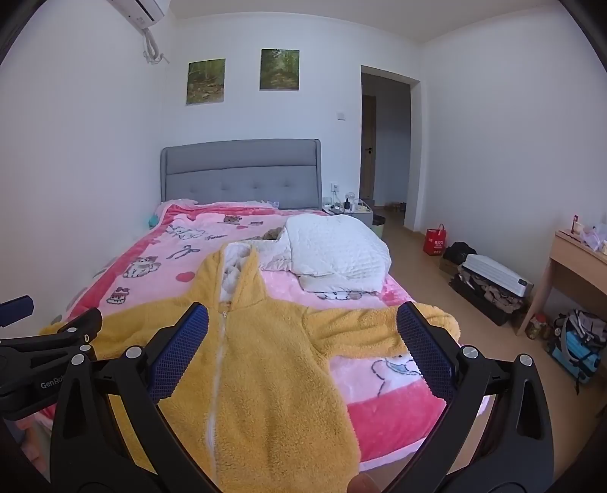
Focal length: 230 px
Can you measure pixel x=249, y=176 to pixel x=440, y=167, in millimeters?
About 2112 millimeters.
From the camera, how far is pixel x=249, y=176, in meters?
Depth: 2.077 meters.
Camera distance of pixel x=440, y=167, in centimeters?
Approximately 228.0 centimeters.
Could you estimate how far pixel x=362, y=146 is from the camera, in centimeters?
I'd say 380.3 centimeters.
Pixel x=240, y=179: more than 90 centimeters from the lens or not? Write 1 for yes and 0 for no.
1
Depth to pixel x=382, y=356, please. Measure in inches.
Its depth is about 19.8 inches.
